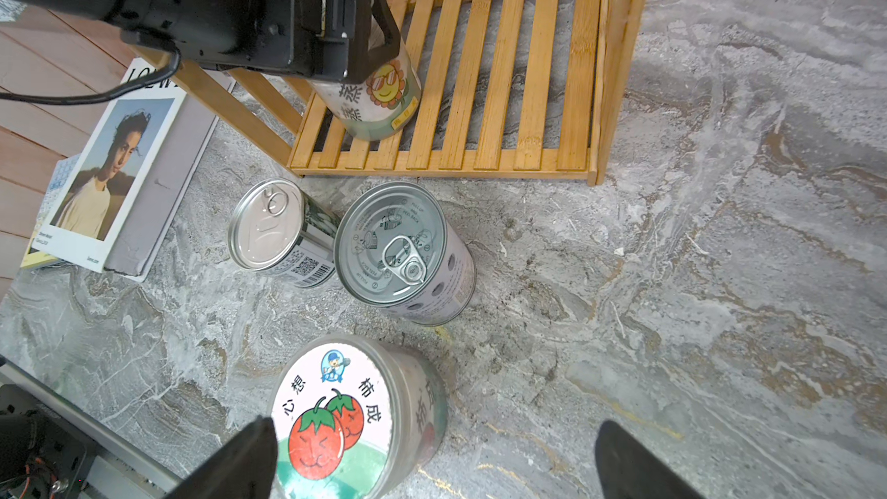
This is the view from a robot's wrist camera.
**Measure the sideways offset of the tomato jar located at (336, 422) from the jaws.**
5 cm to the left.

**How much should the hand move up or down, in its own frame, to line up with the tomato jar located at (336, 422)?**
7 cm down.

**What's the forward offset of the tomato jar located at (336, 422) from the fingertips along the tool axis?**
6 cm.

